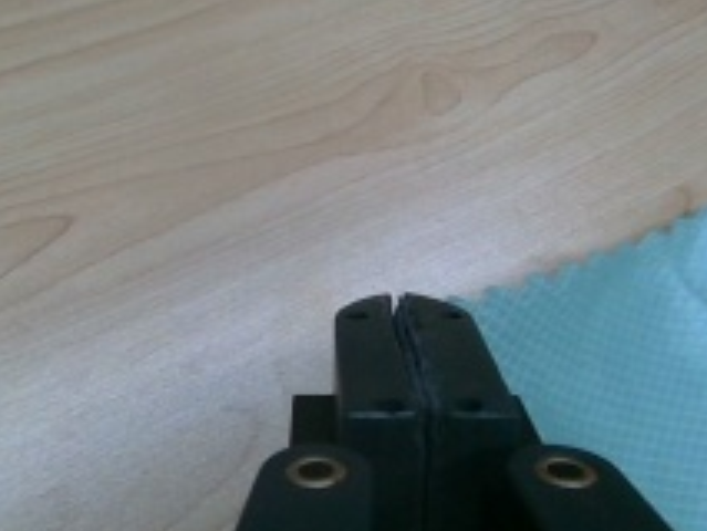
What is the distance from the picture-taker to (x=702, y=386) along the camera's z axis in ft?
0.57

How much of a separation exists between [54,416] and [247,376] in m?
0.04

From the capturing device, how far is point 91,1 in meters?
0.20

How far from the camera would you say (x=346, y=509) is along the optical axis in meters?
0.07

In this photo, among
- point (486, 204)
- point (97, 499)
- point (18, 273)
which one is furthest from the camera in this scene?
point (486, 204)

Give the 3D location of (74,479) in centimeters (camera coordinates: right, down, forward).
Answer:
(-5.7, 4.4, 14.3)

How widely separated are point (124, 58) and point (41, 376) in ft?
0.30

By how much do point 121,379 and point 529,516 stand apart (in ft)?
0.36

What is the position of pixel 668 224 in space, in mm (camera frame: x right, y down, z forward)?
(85, -11, 198)

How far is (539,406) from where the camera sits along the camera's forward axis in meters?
0.17

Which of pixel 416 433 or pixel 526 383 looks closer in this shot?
pixel 416 433

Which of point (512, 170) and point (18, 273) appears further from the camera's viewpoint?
point (512, 170)

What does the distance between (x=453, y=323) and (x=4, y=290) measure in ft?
0.36

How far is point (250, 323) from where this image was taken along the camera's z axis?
0.17m

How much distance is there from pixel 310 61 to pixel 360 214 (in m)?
0.05

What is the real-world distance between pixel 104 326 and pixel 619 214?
0.443 ft

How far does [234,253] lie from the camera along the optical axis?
0.17 meters

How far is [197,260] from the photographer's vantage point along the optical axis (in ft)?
0.56

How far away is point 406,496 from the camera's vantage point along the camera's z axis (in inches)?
3.14

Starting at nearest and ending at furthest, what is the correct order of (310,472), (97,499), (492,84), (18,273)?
1. (310,472)
2. (97,499)
3. (18,273)
4. (492,84)

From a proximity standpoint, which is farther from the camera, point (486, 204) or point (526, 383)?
point (486, 204)

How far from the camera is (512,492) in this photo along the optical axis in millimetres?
70

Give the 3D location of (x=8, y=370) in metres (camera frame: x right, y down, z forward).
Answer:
(-0.075, 0.023, 0.151)
